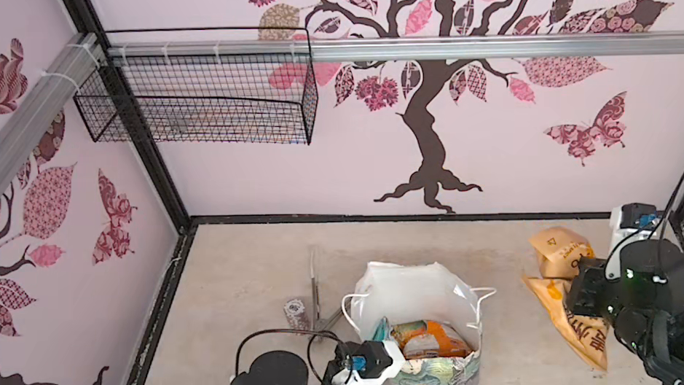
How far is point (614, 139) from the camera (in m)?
1.143
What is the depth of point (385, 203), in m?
1.249
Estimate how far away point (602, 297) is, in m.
0.625
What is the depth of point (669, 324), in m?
0.514
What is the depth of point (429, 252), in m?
1.175
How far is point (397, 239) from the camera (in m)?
1.219
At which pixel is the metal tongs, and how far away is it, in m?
(314, 286), 1.095 m
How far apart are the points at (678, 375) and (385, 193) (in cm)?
84.8
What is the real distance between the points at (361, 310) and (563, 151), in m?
0.612
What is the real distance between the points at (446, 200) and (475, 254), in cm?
15.7
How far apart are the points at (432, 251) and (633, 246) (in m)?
0.654
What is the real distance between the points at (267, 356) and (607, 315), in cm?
38.1
